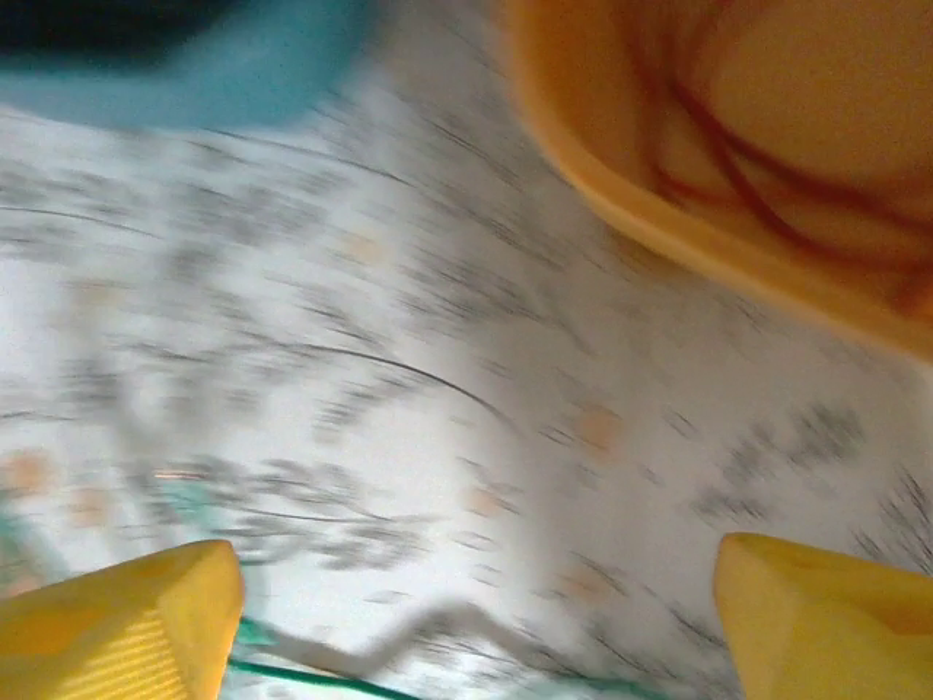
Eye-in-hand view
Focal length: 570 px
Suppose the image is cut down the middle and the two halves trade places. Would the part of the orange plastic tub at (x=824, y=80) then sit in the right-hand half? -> No
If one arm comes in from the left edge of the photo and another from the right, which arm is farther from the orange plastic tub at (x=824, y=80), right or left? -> Left
